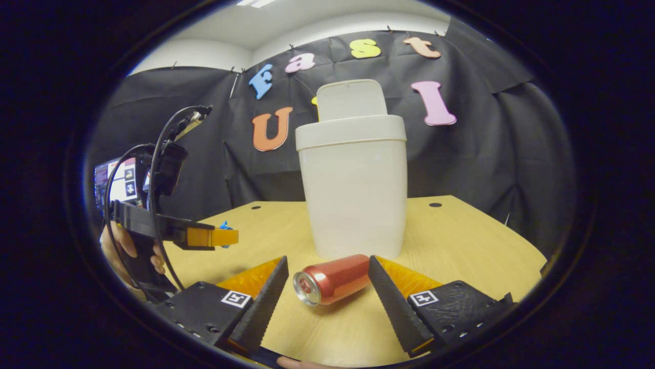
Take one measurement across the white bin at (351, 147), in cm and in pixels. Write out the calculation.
Actual span ≈ 17.9 cm
Opposite edges: (301, 170), (406, 168)
Apparent span = √((406 - 301)² + (170 - 168)²) = 105 px
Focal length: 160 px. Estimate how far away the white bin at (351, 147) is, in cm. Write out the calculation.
Distance = focal length × actual span / apparent span = 160 × 17.9 / 105 = 27.3 cm
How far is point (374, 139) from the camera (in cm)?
23.5
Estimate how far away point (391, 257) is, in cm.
28.4
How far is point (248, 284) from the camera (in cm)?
8.9
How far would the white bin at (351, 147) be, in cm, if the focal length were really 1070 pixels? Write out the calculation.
Distance = focal length × actual span / apparent span = 1070 × 17.9 / 105 = 182.4 cm
